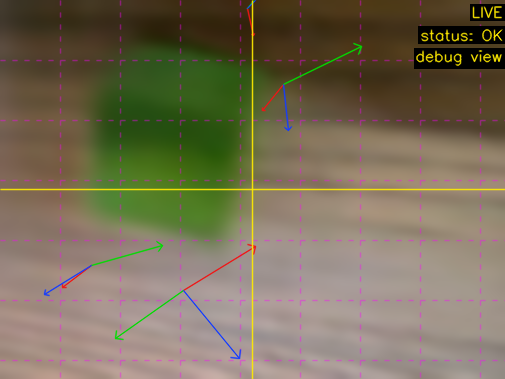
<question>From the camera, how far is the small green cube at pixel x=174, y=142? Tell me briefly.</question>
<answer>139 millimeters, roughly.</answer>
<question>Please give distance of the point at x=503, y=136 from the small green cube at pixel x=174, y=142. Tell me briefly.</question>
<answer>Roughly 62 millimeters in a straight line.</answer>
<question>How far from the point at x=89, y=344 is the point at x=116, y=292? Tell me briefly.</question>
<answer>It comes to 16 millimeters.</answer>
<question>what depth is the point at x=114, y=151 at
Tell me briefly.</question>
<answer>Looks like 141 millimeters.</answer>
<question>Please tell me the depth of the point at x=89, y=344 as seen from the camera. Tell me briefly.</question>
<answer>187 millimeters, roughly.</answer>
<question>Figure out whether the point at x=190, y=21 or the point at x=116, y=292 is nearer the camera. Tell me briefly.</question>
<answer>I'd say the point at x=190, y=21.</answer>
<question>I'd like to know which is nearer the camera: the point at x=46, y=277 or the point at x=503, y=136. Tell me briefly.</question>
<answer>The closer one is the point at x=503, y=136.</answer>
